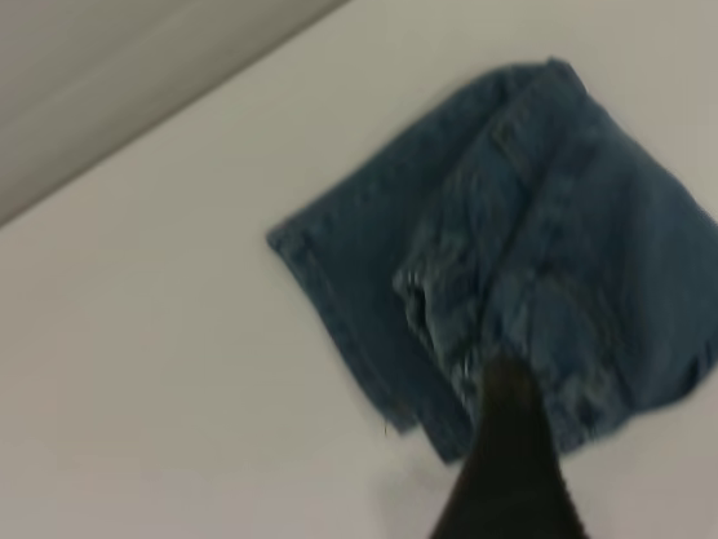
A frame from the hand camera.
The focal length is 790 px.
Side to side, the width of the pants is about 270 millimeters.
